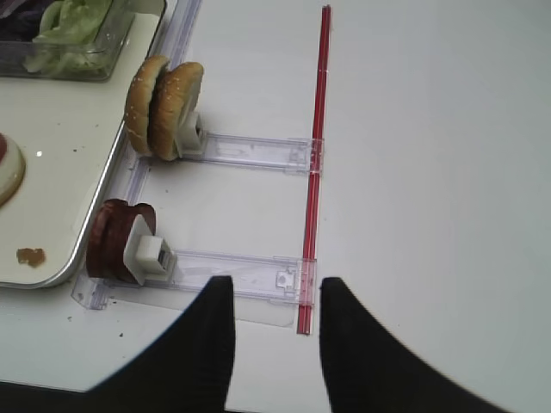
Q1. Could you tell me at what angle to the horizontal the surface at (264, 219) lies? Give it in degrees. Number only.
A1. 0

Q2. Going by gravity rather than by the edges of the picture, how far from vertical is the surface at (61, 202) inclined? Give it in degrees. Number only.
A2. 89

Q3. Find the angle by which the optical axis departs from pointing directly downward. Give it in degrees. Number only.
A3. 29

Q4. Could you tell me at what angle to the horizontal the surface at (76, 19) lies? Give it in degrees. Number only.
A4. 5

